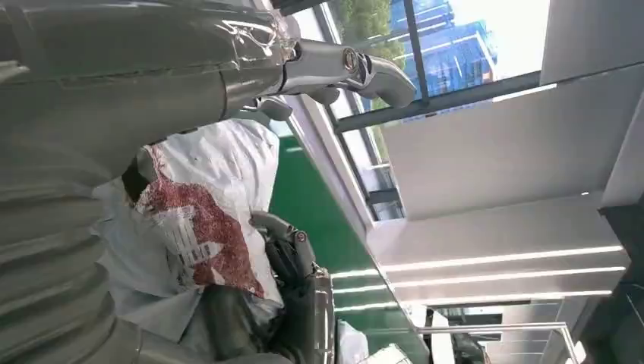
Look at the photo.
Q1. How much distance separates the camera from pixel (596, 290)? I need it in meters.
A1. 2.886 meters or so.

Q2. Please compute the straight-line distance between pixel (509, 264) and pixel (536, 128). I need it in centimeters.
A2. Approximately 122.1 centimeters.

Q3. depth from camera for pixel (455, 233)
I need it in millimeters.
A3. Close to 3252 millimeters.

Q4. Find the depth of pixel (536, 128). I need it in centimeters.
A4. I'd estimate 261.9 centimeters.

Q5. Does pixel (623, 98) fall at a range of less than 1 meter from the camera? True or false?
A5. False

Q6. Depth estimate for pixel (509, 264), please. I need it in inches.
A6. Estimated at 115.2 inches.

